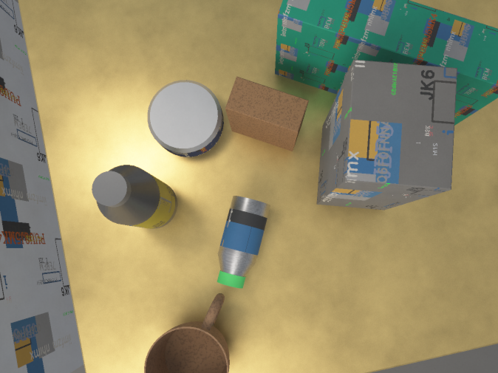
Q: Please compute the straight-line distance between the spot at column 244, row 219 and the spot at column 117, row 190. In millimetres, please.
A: 158
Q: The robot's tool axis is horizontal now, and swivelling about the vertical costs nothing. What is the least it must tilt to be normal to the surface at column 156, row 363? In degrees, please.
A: 5
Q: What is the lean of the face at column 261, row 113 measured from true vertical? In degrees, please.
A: 90
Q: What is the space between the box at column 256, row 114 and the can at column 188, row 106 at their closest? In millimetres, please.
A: 11
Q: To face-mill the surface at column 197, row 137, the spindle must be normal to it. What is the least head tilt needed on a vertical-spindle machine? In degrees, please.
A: 0
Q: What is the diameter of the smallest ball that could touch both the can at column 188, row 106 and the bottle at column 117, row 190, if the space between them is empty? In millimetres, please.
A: 35
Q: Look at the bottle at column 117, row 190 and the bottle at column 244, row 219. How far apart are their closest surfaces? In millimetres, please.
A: 62
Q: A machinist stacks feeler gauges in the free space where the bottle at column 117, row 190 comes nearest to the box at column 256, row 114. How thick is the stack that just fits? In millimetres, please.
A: 99
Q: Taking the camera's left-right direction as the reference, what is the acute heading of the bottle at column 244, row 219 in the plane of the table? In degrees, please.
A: 75
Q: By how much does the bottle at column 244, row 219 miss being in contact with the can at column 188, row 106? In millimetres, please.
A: 64
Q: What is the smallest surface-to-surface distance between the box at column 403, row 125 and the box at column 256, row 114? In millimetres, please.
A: 25
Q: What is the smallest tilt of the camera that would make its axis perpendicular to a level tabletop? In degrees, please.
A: 7
